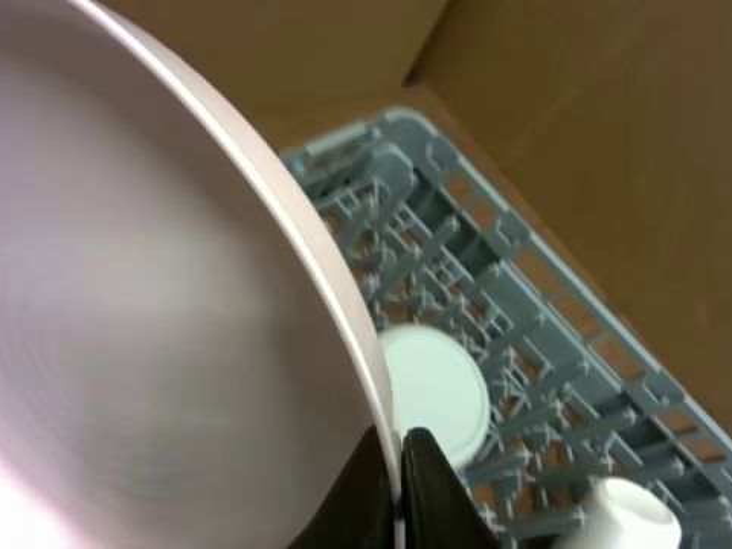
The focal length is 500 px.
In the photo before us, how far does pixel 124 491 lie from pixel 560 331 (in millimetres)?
386

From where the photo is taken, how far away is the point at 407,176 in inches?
18.60

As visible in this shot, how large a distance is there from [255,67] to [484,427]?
1.237 ft

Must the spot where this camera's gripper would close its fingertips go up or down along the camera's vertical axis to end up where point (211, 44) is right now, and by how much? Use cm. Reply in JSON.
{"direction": "up", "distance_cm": 22.5}

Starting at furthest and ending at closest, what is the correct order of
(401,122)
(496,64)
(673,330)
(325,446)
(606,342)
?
1. (496,64)
2. (673,330)
3. (401,122)
4. (606,342)
5. (325,446)

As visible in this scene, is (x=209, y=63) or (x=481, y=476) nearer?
(x=481, y=476)

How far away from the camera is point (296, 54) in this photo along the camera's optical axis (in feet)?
1.62

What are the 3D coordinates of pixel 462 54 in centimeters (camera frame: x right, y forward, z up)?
(12.1, 60.4, 27.3)

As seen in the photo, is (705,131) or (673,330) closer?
(705,131)

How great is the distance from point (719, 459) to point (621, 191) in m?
0.27

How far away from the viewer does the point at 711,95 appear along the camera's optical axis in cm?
42.2

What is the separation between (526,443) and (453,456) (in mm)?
144

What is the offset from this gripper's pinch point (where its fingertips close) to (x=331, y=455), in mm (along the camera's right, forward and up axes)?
(-13, 6, -2)

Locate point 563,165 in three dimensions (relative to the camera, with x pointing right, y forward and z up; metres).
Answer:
(0.228, 0.554, 0.125)

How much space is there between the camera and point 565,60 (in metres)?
0.51

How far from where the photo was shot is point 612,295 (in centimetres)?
56.2

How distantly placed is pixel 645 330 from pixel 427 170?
31.9 cm

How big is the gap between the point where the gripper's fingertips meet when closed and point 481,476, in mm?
313

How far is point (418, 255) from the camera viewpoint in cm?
47.6

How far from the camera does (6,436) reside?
11.9cm

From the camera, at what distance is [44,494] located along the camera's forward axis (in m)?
0.12

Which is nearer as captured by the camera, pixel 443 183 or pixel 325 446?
pixel 325 446

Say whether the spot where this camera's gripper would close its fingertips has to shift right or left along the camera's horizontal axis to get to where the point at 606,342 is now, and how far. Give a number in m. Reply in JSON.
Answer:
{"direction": "right", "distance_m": 0.200}

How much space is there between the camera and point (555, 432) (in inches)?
17.12

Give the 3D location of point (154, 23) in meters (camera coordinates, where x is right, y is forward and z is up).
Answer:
(-0.155, 0.373, 0.186)

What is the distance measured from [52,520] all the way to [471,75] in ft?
1.99

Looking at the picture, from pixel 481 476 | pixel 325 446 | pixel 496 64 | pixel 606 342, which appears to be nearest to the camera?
pixel 325 446
